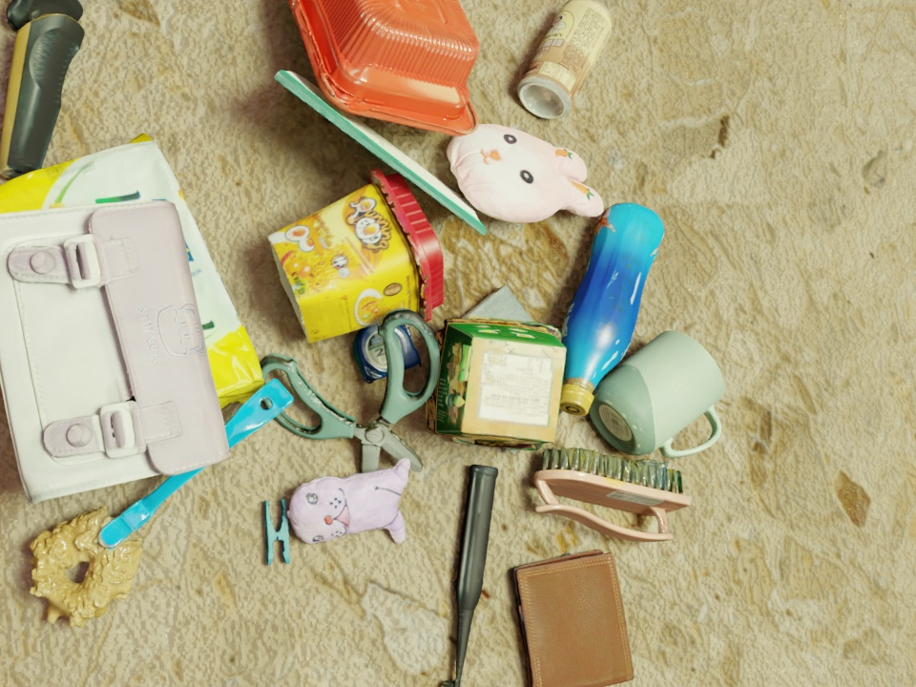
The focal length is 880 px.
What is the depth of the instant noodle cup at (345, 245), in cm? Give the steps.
Opposite edges: (288, 298), (435, 234)
Actual size across the view: about 13.7 cm
Apparent size = sqrt((435 - 288)^2 + (298 - 234)^2) = 160 px
Depth = focal length * actual size / apparent size = 880 * 13.7 / 160 = 75.3 cm
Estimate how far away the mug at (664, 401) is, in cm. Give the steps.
Opposite edges: (594, 392), (724, 392)
Actual size across the view: about 12.3 cm
Apparent size = 724 - 594 = 130 px
Depth = focal length * actual size / apparent size = 880 * 12.3 / 130 = 83.3 cm
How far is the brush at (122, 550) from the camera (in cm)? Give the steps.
Opposite edges: (31, 574), (292, 399)
Actual size across the view: about 24.7 cm
Apparent size = sqrt((292 - 31)^2 + (574 - 399)^2) = 314 px
Depth = focal length * actual size / apparent size = 880 * 24.7 / 314 = 69.2 cm
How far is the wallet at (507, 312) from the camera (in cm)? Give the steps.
Opposite edges: (470, 309), (554, 439)
Actual size across the view: about 14.5 cm
Apparent size = sqrt((554 - 470)^2 + (439 - 309)^2) = 155 px
Depth = focal length * actual size / apparent size = 880 * 14.5 / 155 = 82.3 cm
